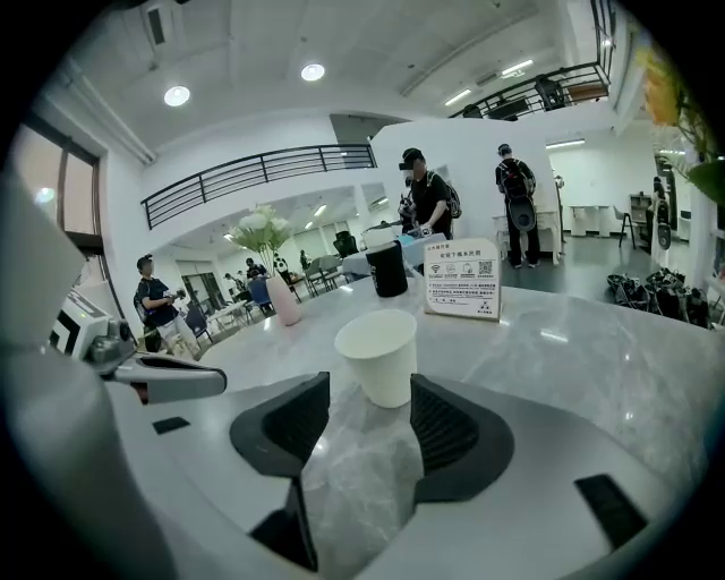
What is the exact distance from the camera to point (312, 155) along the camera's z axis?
339.6 centimetres

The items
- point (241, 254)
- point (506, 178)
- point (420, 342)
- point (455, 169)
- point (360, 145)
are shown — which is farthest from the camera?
point (241, 254)

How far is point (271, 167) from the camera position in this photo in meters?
3.009

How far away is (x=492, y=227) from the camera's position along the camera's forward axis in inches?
92.93

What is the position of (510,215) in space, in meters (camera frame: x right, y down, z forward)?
(1.934, -1.045, 1.794)

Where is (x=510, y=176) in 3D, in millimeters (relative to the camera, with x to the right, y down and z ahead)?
(1817, -1485, 1532)

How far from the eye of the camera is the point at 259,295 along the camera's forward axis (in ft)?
8.640

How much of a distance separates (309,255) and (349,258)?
12.152 feet

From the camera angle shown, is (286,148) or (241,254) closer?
(286,148)

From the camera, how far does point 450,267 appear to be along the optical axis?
0.248 m

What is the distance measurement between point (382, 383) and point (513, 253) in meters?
2.877

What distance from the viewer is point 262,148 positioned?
9.426ft

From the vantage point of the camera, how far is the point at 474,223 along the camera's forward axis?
259.7 cm

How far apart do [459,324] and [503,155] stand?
3.180m

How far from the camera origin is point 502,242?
224.7 centimetres

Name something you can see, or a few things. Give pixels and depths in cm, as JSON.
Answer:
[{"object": "small sign card", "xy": [462, 274], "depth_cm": 23.5}]

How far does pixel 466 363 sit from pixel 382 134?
5.098m

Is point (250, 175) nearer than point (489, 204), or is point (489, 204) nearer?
point (489, 204)
